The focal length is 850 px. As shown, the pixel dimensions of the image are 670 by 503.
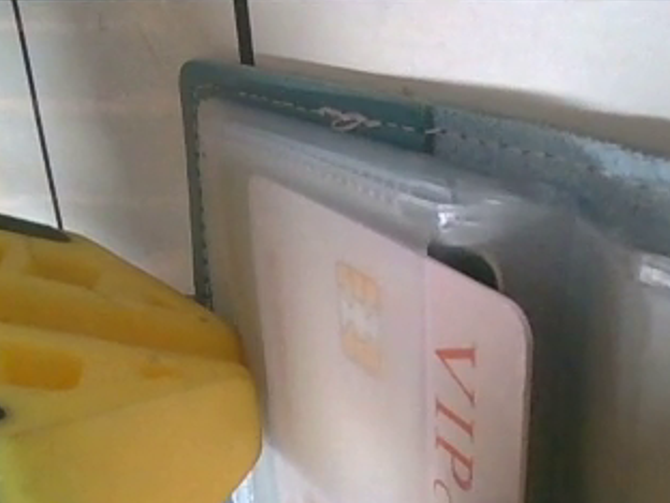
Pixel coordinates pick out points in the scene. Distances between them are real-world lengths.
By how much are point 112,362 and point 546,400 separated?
0.186ft

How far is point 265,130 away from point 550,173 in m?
0.044

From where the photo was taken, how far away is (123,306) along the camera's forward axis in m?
0.125

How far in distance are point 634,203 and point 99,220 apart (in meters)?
0.146

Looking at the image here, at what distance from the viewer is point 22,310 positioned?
0.123 metres

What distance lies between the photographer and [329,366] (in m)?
0.102

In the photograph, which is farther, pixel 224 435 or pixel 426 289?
pixel 224 435

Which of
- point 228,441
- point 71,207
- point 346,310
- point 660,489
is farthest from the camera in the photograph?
point 71,207

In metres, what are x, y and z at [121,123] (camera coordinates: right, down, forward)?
(-0.040, -0.024, 0.171)

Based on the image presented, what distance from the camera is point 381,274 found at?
88 millimetres

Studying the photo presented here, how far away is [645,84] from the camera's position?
0.237 ft

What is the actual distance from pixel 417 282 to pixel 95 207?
12.9 centimetres

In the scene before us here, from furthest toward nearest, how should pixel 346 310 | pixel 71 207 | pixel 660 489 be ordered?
pixel 71 207
pixel 346 310
pixel 660 489

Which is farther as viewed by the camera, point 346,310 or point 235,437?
point 235,437

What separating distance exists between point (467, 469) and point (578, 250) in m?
0.023

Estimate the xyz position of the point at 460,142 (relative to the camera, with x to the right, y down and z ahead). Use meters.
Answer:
(0.013, -0.011, 0.089)

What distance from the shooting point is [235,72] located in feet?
0.418

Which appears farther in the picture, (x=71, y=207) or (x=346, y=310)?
(x=71, y=207)

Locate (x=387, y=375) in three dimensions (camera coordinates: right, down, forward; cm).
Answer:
(0.6, 1.3, 9.0)

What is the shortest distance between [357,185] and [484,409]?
29mm

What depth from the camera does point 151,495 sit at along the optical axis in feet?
0.348

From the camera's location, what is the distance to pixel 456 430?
0.260 feet

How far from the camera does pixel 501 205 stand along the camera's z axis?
0.077 metres
